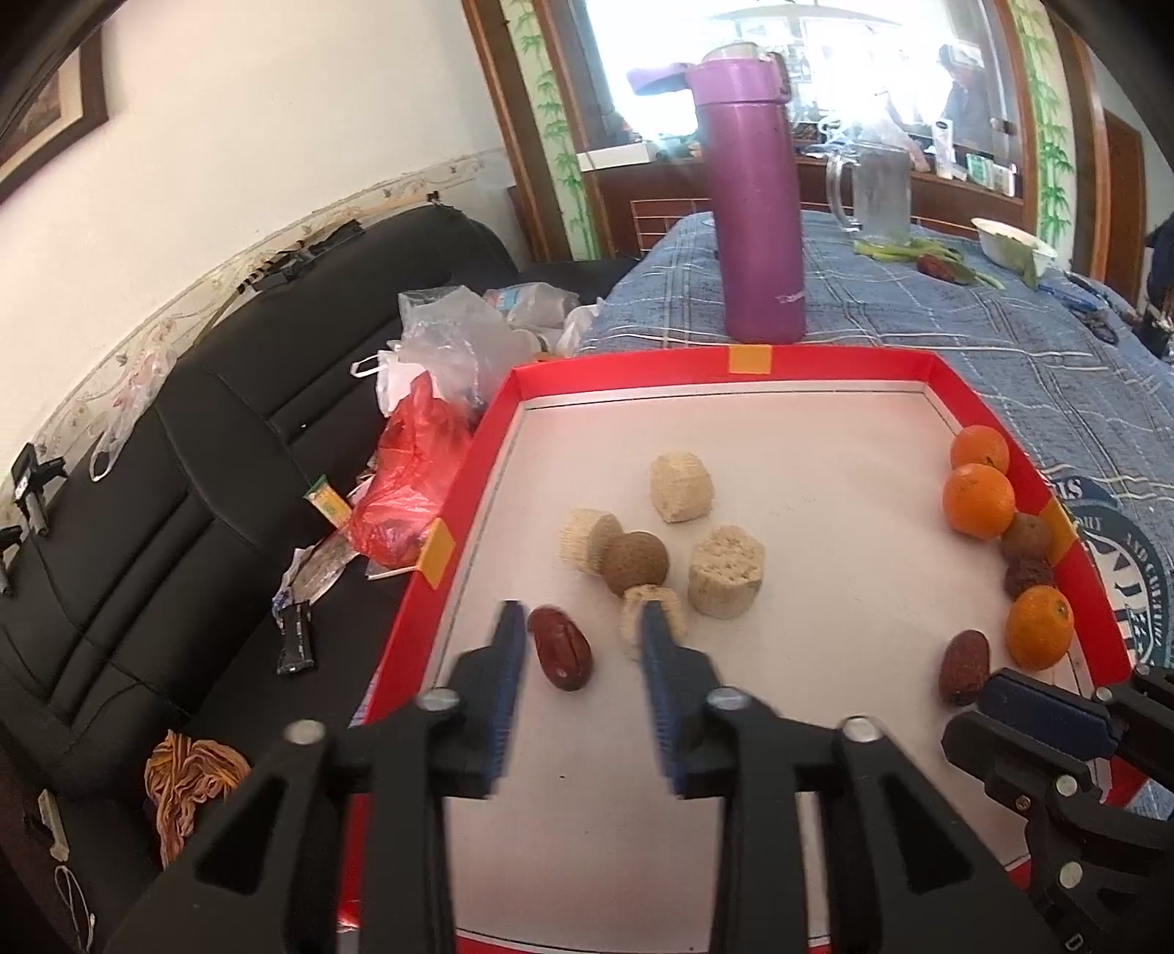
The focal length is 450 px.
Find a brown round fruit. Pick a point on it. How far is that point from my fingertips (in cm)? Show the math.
Where the fingertips would meet: pixel (581, 614), depth ≈ 13.1 cm
Brown round fruit: pixel (633, 558), depth ≈ 14.3 cm
Forward = object depth - fingertip depth = 14.3 - 13.1 = 1.2 cm
Right of the fingertips ≈ 1.7 cm
Down from the fingertips ≈ -1.5 cm
Total distance = sqrt(forward^2 + right^2 + down^2) = sqrt(1.2^2 + 1.7^2 + (-1.5)^2) = 2.6 cm
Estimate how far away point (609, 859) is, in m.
0.093
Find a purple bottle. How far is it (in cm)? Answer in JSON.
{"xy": [731, 144], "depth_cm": 20.0}
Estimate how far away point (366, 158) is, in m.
0.942
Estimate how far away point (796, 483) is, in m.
0.183
